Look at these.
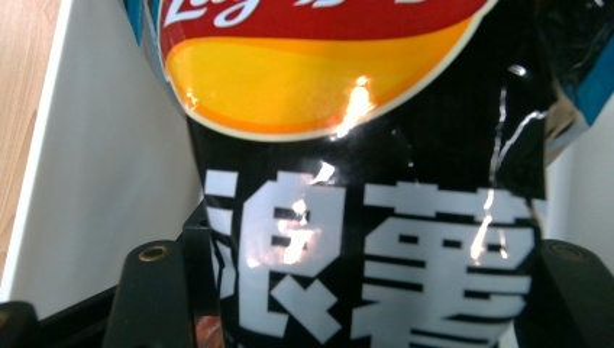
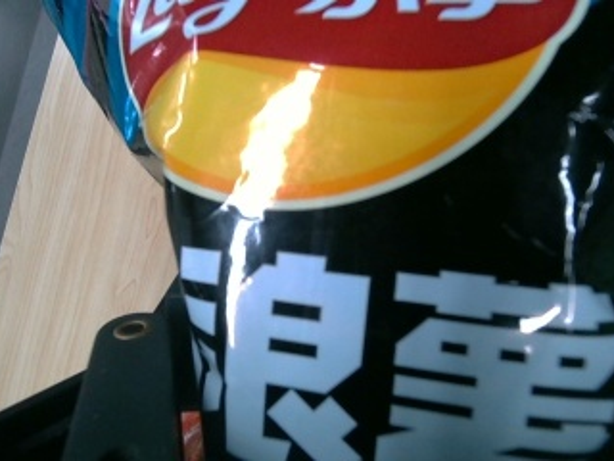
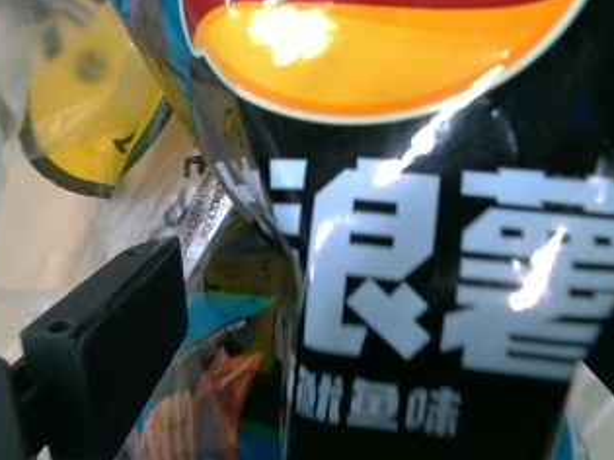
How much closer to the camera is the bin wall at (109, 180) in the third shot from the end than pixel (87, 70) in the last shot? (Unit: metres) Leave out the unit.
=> 0.026
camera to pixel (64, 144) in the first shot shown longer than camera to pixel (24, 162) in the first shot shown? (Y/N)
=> N.
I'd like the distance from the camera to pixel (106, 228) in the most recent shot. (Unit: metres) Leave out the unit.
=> 0.182
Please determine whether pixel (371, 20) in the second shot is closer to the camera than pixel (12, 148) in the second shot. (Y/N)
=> Y.
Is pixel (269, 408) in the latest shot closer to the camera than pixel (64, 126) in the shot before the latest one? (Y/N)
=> Y.
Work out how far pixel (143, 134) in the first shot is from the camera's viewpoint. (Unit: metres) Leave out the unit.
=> 0.141
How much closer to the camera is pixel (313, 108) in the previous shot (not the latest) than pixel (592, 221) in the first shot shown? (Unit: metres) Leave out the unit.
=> 0.059
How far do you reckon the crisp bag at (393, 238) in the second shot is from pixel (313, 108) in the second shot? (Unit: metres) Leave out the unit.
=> 0.023
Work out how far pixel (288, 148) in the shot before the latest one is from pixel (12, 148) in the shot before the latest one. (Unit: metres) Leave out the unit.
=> 1.589
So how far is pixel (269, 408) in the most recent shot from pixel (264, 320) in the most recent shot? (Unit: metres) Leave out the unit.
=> 0.019
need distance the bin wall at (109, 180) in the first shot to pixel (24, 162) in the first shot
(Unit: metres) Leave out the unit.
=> 0.138
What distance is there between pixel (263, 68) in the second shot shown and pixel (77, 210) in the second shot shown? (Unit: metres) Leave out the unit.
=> 0.385
